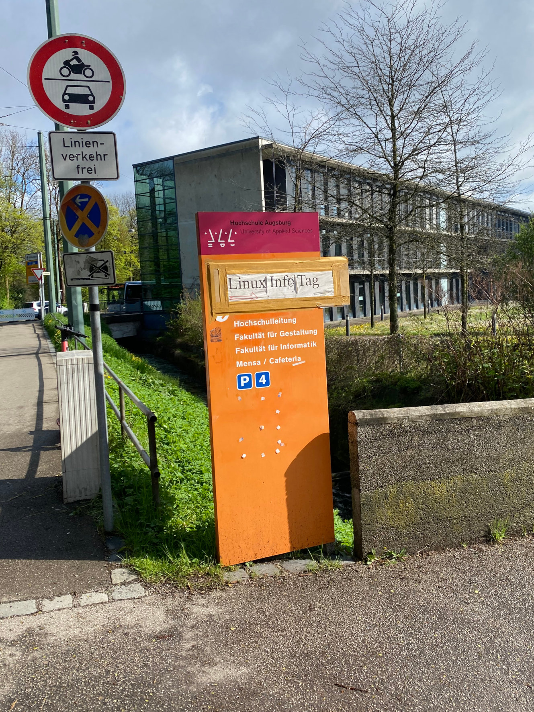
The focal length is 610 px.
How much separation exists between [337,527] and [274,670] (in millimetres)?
3038

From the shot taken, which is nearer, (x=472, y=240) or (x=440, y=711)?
(x=440, y=711)

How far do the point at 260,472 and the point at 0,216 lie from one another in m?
48.4

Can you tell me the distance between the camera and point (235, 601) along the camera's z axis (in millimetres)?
3750

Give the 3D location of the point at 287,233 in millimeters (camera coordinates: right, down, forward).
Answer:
(138, -841, 4185)

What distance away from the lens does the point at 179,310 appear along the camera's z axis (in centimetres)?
2871

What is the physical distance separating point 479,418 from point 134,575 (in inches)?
101

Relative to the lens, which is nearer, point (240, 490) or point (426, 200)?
point (240, 490)

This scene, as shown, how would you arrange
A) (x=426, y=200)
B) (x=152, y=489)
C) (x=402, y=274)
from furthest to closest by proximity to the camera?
(x=402, y=274) > (x=426, y=200) > (x=152, y=489)

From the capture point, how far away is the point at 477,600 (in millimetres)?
3690

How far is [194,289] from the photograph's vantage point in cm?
3619

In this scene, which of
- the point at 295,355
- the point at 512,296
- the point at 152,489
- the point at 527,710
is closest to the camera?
the point at 527,710

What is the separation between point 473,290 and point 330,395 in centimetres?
337

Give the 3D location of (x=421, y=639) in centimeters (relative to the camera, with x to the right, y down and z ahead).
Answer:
(83, 151, 331)

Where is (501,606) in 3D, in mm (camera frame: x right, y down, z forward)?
(1377, 1470, 3623)

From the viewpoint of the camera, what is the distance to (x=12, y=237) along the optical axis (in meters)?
47.7

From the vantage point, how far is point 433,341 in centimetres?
796

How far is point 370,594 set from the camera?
3.79 m

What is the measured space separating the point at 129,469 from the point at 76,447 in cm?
87

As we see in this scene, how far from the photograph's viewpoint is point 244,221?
408 centimetres

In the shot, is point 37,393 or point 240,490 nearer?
point 240,490

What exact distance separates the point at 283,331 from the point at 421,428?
1.15 m

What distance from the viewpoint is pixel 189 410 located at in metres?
11.2
